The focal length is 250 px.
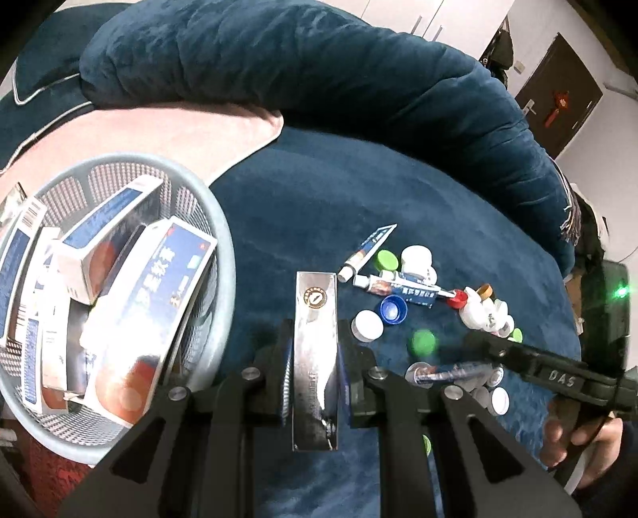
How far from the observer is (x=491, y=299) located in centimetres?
30.8

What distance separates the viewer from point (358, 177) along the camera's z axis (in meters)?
0.398

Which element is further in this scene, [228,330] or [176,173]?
[176,173]

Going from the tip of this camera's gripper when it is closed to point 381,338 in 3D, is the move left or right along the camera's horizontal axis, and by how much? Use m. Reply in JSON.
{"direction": "right", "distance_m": 0.065}

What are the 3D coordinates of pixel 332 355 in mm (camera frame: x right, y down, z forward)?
(6, 40, 103)

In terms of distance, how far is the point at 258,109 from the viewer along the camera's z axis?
0.432 meters

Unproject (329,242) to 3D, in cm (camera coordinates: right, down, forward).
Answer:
(1.4, -2.7, 28.7)

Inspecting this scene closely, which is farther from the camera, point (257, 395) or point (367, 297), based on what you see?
point (367, 297)

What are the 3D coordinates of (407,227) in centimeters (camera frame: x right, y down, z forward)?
(13.9, -5.9, 36.0)

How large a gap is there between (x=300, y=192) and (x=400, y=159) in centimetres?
29.9

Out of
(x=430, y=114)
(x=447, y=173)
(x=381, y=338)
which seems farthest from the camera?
(x=447, y=173)

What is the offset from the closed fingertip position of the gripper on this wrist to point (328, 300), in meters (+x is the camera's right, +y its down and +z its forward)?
(0.005, -0.018, -0.016)

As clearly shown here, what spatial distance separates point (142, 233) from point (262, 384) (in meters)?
0.141

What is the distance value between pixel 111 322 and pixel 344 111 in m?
0.496

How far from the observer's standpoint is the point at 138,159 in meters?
0.169

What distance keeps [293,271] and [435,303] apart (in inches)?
7.08

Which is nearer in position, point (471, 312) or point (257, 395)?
point (257, 395)

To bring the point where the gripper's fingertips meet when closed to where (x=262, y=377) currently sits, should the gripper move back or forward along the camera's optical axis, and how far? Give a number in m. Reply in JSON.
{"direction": "back", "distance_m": 0.052}

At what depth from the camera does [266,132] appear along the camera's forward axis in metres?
0.398

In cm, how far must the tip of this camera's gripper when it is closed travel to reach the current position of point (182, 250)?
9.4

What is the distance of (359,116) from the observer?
0.430 m

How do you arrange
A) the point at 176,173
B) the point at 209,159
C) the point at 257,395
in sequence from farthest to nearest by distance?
1. the point at 209,159
2. the point at 176,173
3. the point at 257,395

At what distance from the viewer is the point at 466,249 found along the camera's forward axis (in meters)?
0.386

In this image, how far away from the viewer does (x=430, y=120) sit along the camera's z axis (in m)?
0.410

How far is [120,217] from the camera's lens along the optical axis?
4.83 inches

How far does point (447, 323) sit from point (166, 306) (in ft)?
0.964

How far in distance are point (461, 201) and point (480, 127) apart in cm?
18.6
